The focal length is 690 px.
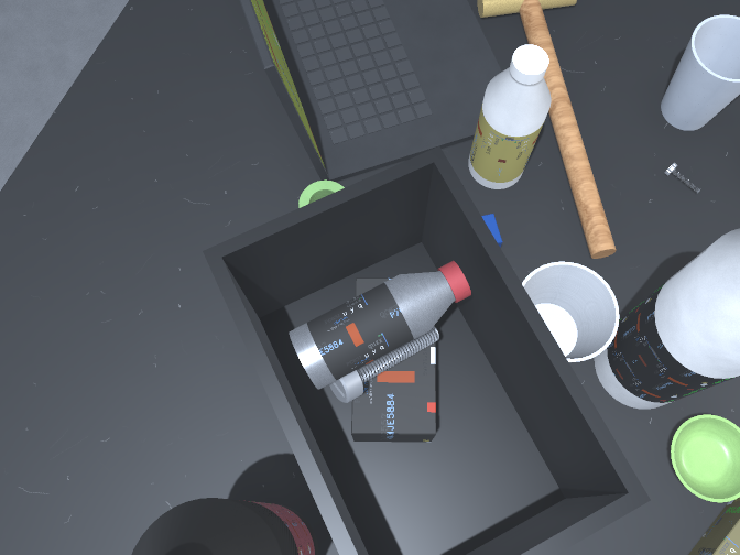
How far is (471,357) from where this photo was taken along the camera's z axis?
25.84 inches

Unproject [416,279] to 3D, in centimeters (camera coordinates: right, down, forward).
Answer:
(3.5, 0.1, 51.2)

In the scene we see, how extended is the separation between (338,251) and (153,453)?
0.250 metres

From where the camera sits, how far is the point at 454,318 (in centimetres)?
66.9

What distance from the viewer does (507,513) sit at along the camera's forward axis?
0.610m

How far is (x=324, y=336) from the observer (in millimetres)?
500

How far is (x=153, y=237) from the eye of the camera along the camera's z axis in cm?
70.5

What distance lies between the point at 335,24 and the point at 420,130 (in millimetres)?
163

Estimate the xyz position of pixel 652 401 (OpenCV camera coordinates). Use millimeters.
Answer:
(251, 110, 601)

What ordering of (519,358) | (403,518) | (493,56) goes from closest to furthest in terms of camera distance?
(519,358), (403,518), (493,56)

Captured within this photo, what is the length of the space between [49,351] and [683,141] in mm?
684

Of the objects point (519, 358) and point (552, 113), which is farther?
point (552, 113)

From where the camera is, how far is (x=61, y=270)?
0.694 meters

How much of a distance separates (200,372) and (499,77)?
15.16 inches

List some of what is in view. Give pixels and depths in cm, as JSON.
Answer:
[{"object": "bolt", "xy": [355, 379], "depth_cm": 53.6}, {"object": "cup", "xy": [575, 307], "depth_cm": 65.4}, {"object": "bottle", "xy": [731, 312], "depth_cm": 41.8}, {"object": "bowl", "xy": [713, 458], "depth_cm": 62.1}]

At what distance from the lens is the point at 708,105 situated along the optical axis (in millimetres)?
681

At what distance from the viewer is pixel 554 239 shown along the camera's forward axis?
698 mm

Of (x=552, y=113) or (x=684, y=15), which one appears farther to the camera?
(x=684, y=15)
